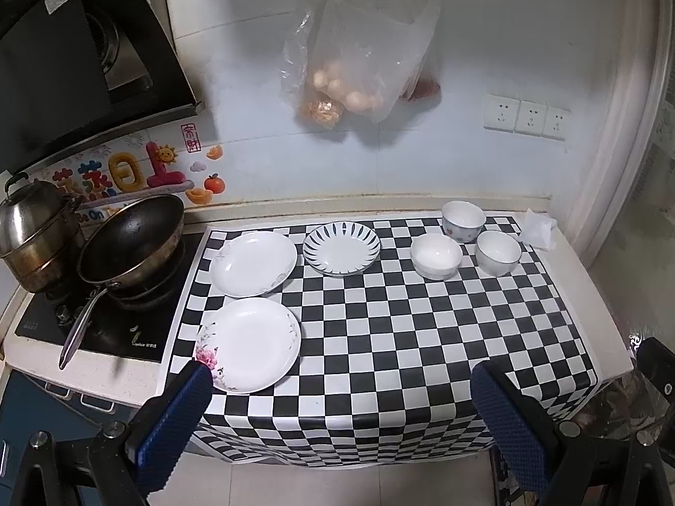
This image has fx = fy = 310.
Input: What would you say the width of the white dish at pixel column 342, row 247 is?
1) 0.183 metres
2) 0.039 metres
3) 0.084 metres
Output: 1
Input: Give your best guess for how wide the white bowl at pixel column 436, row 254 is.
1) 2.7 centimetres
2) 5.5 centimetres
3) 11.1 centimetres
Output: 3
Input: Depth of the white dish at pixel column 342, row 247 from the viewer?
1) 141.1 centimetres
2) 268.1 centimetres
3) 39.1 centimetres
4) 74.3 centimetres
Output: 4
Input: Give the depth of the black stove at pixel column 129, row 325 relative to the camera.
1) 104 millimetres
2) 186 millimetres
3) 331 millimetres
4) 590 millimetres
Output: 4
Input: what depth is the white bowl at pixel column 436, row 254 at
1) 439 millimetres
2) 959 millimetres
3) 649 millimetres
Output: 3
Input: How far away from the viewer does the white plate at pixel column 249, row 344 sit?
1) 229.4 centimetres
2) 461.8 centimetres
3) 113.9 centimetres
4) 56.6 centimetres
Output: 4
